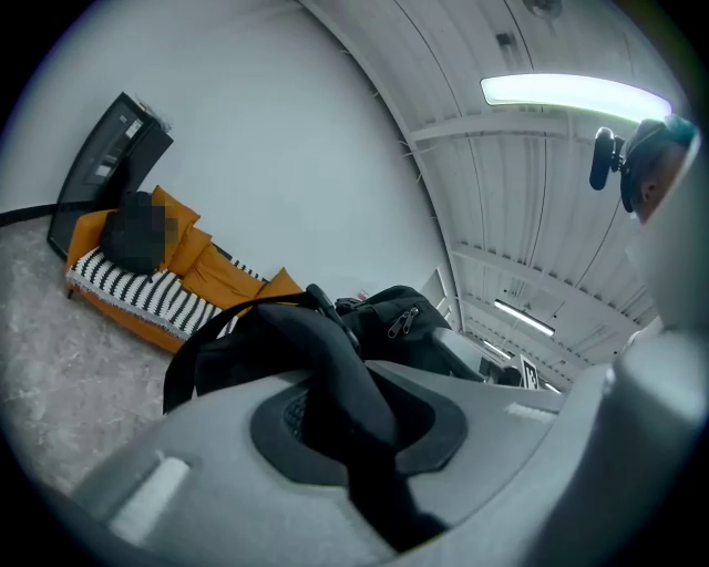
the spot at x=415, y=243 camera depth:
256.0 centimetres
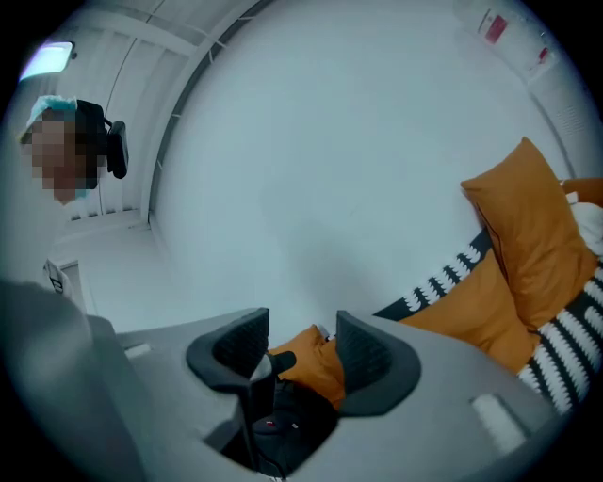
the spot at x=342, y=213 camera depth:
52.8 centimetres
